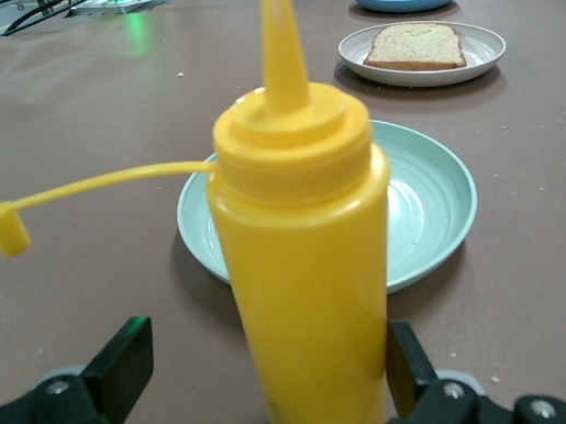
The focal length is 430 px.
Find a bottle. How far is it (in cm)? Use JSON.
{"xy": [298, 274], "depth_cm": 9.8}
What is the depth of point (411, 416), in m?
0.09
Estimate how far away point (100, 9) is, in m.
0.97
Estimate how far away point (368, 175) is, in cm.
9.8
